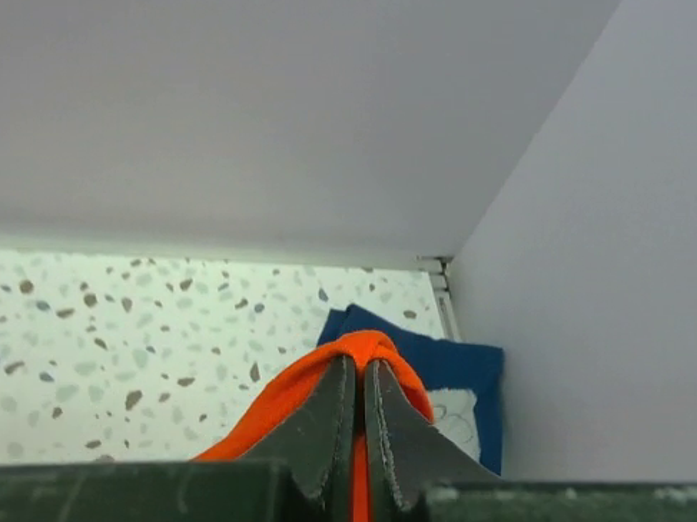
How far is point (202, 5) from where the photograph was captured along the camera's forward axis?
1.701 feet

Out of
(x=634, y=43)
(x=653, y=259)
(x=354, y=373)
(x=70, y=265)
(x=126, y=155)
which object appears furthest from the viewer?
(x=70, y=265)

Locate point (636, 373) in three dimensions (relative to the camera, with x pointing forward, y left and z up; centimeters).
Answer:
(51.7, -27.3, -10.7)

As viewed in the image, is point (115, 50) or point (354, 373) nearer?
point (354, 373)

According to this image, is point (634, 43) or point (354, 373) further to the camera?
point (634, 43)

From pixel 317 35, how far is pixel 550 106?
0.29m

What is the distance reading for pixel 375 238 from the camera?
0.81 m

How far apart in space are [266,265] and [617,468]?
484 millimetres

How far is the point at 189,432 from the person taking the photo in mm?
598

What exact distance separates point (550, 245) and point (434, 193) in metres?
0.17

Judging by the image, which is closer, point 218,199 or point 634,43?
point 634,43

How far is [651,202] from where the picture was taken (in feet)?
1.70

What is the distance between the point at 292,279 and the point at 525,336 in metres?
0.31

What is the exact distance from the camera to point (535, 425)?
0.66 m

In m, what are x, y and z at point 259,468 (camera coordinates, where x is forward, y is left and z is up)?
(0.034, 0.006, -0.013)

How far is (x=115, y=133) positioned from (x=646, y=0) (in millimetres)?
548

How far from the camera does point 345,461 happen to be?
0.08m

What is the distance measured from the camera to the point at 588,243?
1.953ft

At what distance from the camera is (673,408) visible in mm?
472

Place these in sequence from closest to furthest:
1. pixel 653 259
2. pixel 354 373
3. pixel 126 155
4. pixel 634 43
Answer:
pixel 354 373 → pixel 653 259 → pixel 634 43 → pixel 126 155

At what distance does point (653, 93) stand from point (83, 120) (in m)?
0.56

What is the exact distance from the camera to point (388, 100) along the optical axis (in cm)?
62.9

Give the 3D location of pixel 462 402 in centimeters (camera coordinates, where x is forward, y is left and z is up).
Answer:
(66.8, -13.9, -17.2)
